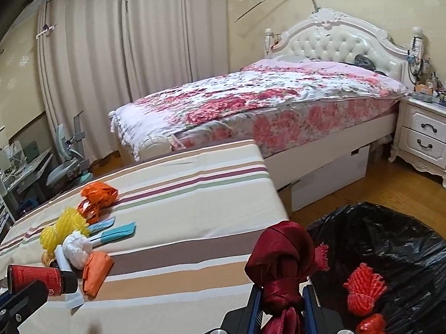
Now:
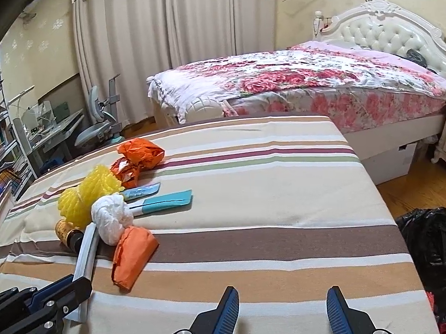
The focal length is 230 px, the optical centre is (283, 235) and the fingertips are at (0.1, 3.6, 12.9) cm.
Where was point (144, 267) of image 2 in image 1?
[104, 279]
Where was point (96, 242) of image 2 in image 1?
[70, 267]
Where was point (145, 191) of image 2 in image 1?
[104, 225]
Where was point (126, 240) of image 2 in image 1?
[91, 261]
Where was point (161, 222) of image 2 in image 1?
[116, 247]
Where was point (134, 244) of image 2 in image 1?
[96, 263]
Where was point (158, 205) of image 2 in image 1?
[112, 236]
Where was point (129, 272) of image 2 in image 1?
[94, 284]
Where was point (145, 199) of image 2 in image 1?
[103, 232]
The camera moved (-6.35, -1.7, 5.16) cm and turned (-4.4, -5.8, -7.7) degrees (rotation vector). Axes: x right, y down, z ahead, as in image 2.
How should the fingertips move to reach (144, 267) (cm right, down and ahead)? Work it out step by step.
Match in image 1: (104, 279)
Lens distortion: too large to triangulate
Depth by eye ≈ 15.4 cm
Right of the camera ≈ -10.8 cm
Down from the camera ≈ 2.5 cm
Offset = (right, down, depth) - fingertips = (-10.8, 2.5, 15.4) - (0.1, 3.6, 12.9) = (-10.9, -1.1, 2.5) cm
Between the fingers? no
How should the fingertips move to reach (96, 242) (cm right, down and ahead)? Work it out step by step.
Match in image 1: (70, 267)
Lens distortion: large, but it has little effect on this depth
Corrected for the turn = (70, 267) rotated by (4.4, 5.8, 7.7) degrees = (109, 222)
Disparity in y = 222 - 242 = -20 px
Pixels from centre = 222 - 235 = -13 px
Depth = (focal length × move down - pixels from centre × move ahead) / disparity = (230 × (-1.7) - (-13) × 5.16) / (-20) = (-391 - (-67.08)) / (-20) = -323.92 / (-20) = 16.2 cm
Right of the camera ≈ -17.5 cm
Down from the camera ≈ 0.6 cm
Offset = (right, down, depth) - fingertips = (-17.5, 0.6, 16.2) - (0.1, 3.6, 12.9) = (-17.6, -3.0, 3.3) cm
Between the fingers? no
